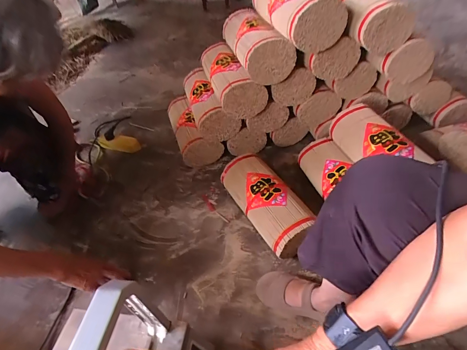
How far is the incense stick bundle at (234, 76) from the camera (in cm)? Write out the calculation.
Endpoints: (202, 52), (258, 114)
True span ≈ 27.2 cm
Span in the image = sqrt((258 - 202)^2 + (114 - 52)^2) = 84 px
Focal length ≈ 290 px
Distance = focal length * true span / span in the image = 290 * 27.2 / 84 = 93.9 cm
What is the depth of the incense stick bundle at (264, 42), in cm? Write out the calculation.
Endpoints: (228, 17), (288, 76)
True span ≈ 25.4 cm
Span in the image = sqrt((288 - 228)^2 + (76 - 17)^2) = 84 px
Distance = focal length * true span / span in the image = 290 * 25.4 / 84 = 87.7 cm
